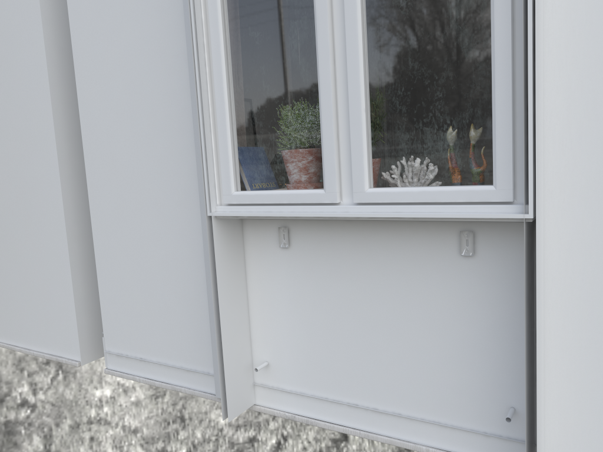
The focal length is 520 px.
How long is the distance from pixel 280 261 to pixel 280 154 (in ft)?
1.40

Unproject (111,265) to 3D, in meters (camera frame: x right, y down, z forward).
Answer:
(-0.90, 0.20, 2.48)

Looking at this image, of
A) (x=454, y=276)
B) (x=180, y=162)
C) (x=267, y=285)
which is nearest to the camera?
(x=454, y=276)

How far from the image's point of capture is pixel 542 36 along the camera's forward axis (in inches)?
54.1

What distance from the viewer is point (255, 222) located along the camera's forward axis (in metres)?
2.00

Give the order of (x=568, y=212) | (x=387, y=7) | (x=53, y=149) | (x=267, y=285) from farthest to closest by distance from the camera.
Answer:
1. (x=53, y=149)
2. (x=267, y=285)
3. (x=387, y=7)
4. (x=568, y=212)

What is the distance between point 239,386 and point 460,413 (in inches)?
32.8

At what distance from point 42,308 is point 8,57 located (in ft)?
4.34

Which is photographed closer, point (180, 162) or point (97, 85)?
point (180, 162)

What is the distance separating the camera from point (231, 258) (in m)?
1.98

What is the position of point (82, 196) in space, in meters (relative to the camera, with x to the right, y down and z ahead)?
(-1.13, -0.14, 2.70)

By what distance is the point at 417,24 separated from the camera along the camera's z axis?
1.46m

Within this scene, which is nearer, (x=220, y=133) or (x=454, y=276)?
(x=454, y=276)

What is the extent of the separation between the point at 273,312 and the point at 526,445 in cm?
97

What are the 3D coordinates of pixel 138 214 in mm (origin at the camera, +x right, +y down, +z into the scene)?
(-727, -43, 2332)

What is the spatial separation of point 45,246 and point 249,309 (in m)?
1.33

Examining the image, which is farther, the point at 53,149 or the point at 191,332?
the point at 53,149

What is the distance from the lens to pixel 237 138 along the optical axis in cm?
185

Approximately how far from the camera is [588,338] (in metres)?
1.43

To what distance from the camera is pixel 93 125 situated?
2409 mm

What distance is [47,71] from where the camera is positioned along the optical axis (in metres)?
2.53

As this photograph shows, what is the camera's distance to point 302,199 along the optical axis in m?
1.71

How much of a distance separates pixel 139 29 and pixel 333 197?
46.7 inches
